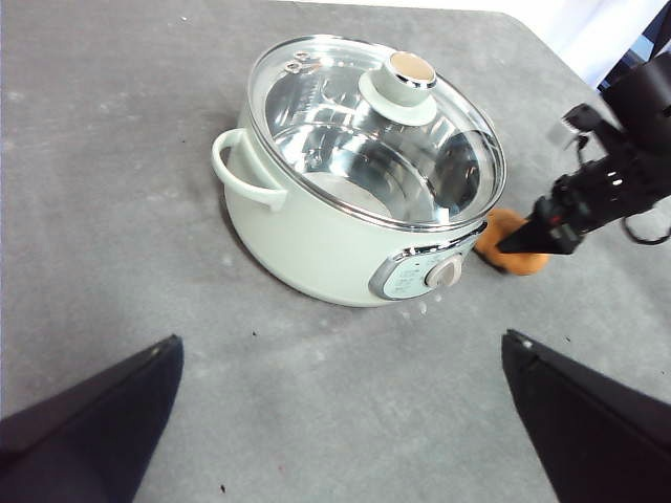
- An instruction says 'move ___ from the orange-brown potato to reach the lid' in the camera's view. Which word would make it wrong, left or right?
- Right
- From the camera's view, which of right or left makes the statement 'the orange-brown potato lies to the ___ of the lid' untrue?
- Left
